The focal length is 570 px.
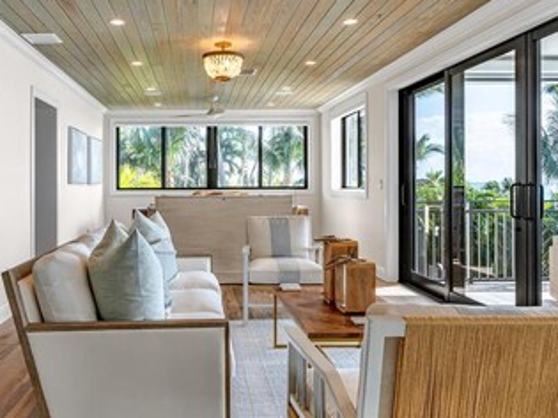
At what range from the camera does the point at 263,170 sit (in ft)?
32.0

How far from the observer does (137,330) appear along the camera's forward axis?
2.15m

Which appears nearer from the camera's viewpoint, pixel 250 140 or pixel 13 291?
pixel 13 291

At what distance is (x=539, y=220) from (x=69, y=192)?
525 centimetres

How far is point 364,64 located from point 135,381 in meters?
4.80

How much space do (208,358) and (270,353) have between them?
1.74 m

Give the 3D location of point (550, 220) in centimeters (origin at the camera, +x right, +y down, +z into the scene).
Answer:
(175, 7, 388)

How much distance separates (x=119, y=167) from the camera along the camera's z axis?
31.0 feet

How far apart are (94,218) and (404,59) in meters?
5.18

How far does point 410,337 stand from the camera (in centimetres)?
127

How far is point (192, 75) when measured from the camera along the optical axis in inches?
254

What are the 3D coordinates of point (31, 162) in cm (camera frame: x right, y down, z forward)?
(-240, -45, 528)

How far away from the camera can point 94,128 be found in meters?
8.41

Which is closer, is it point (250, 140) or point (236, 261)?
point (236, 261)

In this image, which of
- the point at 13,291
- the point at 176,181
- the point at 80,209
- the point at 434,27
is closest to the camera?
the point at 13,291

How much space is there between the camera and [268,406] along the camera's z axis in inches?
116

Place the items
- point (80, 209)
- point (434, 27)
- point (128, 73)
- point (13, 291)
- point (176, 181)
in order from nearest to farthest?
point (13, 291), point (434, 27), point (128, 73), point (80, 209), point (176, 181)

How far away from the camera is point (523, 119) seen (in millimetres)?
4104

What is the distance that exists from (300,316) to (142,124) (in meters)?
7.06

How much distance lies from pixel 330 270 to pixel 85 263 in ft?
5.14

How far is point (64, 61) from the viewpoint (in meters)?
5.63

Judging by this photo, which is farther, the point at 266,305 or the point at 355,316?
the point at 266,305

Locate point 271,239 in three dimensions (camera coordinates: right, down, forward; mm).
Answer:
(-78, 277, 5129)
